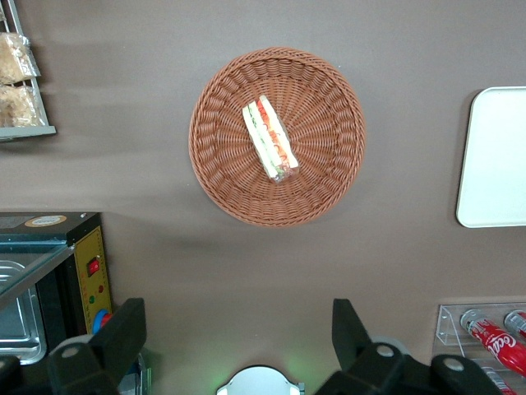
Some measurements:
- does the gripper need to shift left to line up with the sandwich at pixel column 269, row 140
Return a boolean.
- False
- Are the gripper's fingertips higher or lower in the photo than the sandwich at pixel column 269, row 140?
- The gripper's fingertips are lower in the photo.
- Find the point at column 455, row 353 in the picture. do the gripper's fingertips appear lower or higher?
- The gripper's fingertips are higher in the picture.
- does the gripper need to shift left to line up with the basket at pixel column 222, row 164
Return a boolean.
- True
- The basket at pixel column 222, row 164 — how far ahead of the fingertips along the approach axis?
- Looks like 42.6 cm.
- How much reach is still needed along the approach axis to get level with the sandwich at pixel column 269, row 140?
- Roughly 34.0 cm.
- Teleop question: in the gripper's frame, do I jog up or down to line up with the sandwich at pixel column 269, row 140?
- It's up in the gripper's frame.
